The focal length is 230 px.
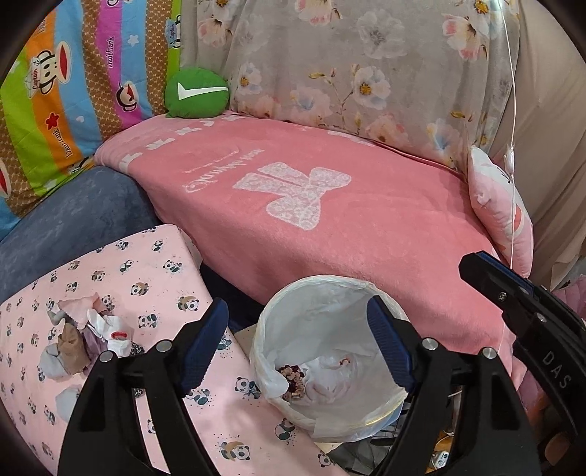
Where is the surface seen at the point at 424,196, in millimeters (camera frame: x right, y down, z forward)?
(361, -126, 566)

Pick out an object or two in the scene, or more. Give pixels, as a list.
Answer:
- lined bin (330, 417)

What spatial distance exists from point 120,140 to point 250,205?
0.786 m

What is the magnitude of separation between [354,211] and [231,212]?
257 mm

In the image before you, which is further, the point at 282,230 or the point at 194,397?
the point at 282,230

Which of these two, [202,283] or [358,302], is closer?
[202,283]

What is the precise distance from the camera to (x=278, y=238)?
0.403 metres

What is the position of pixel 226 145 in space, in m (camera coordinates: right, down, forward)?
(-0.235, -0.311, 0.668)

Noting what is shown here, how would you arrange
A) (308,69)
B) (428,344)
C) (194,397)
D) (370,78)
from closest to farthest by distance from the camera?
(428,344) < (194,397) < (370,78) < (308,69)

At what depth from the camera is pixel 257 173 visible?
1.778 feet

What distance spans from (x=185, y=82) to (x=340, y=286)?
117.8 centimetres

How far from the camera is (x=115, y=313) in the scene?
26.4 cm

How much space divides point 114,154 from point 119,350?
800 millimetres

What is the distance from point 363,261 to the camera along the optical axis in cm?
37.3

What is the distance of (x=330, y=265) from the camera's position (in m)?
0.378

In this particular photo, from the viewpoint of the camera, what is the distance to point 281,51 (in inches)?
28.00

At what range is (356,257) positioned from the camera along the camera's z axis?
0.379m

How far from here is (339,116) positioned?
2.759 ft
